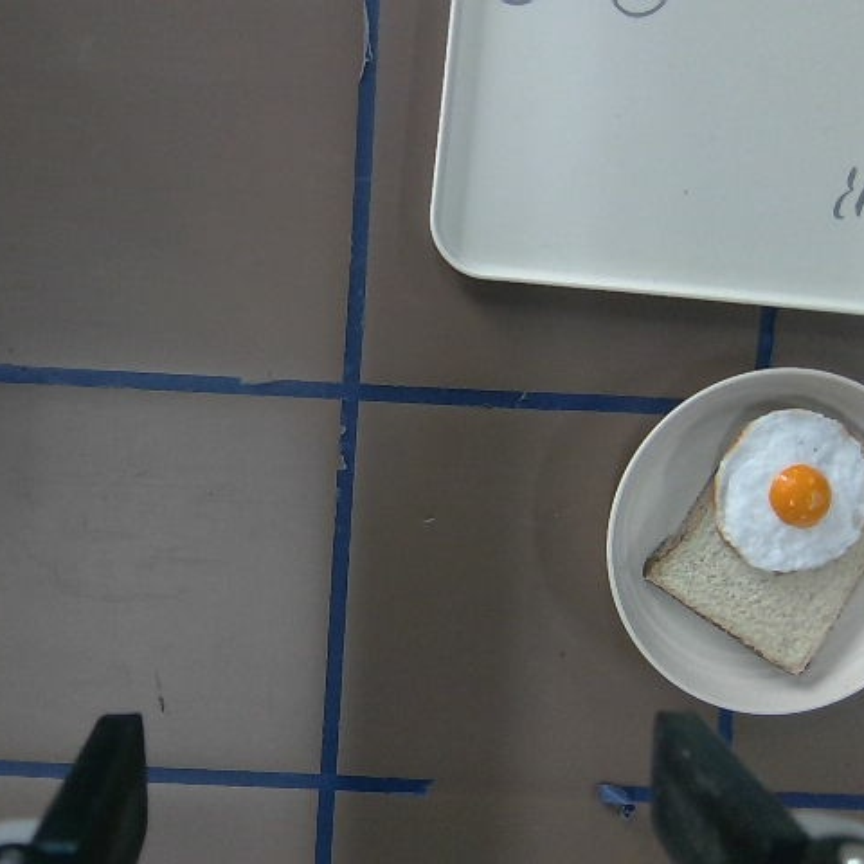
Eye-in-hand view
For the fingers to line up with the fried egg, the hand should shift 24.5 cm right.
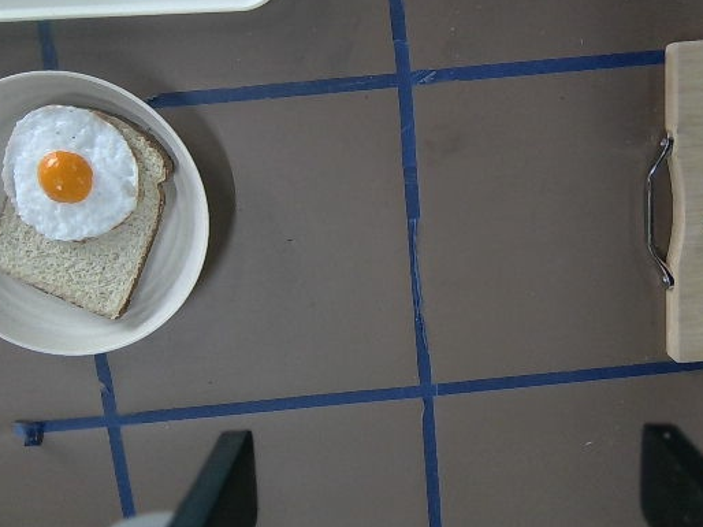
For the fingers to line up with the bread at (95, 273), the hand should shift 22.7 cm left.
